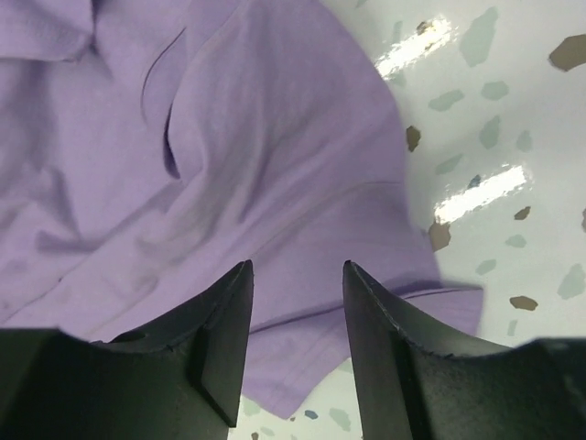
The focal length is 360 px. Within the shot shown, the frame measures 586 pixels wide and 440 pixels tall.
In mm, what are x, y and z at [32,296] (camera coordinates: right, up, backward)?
(-222, -59, -295)

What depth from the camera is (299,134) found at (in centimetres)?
19.3

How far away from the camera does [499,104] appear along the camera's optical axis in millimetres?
172

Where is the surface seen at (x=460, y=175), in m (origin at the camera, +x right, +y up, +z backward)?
(0.083, 0.026, -0.187)

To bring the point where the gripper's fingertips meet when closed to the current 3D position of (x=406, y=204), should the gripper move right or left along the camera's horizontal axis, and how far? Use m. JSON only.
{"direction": "right", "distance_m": 0.059}

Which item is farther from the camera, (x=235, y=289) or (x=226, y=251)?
(x=226, y=251)

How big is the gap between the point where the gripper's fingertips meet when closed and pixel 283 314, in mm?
99

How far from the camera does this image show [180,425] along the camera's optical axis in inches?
2.63

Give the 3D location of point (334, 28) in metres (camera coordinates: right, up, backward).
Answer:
(0.017, 0.097, -0.176)

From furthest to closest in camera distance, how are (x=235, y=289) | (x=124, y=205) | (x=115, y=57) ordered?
(x=124, y=205)
(x=115, y=57)
(x=235, y=289)

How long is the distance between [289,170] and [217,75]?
0.203ft

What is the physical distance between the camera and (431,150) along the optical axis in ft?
0.61

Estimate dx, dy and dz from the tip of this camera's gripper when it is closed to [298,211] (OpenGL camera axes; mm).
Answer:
(1, 26, -59)

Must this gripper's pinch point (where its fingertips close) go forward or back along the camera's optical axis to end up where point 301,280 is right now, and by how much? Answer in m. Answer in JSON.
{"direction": "forward", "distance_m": 0.078}

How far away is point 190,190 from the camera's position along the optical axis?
193 mm

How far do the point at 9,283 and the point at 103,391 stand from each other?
0.34 m

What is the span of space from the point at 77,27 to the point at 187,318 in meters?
0.22

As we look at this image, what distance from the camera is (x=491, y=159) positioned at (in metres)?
0.18

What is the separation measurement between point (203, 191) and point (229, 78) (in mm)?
59

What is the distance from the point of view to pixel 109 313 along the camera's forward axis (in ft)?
0.91

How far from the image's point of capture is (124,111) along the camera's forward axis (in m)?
0.22

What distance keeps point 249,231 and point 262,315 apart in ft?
0.20

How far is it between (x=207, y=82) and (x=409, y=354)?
0.518ft

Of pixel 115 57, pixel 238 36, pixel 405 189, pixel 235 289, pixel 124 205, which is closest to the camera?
pixel 235 289

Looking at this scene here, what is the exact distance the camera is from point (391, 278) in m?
0.21

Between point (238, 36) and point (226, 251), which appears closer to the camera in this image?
point (238, 36)

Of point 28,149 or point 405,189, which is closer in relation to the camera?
point 405,189
